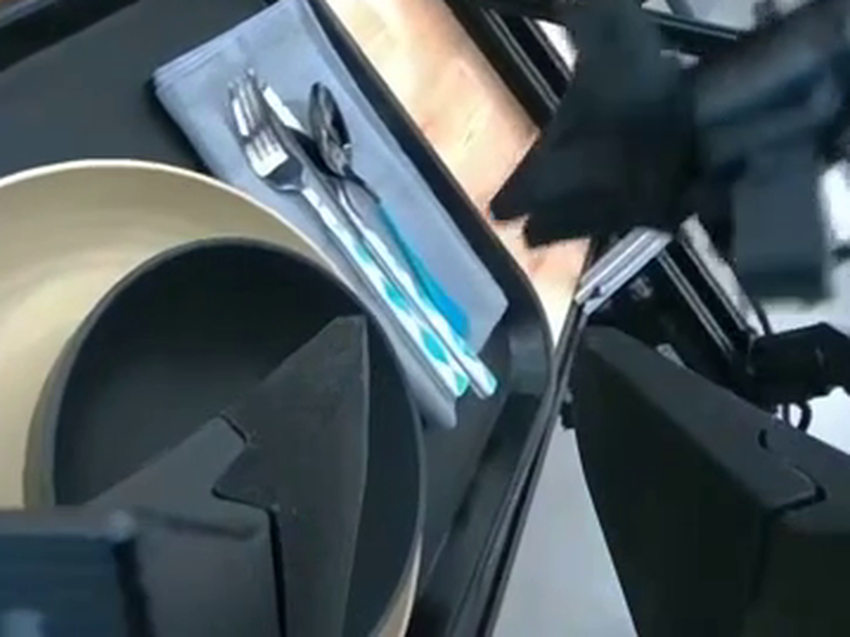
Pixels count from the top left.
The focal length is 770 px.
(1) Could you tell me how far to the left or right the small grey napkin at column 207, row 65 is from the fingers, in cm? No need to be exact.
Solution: left: 11 centimeters
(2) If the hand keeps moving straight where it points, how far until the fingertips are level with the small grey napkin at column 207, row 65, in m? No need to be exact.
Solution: 0.31 meters
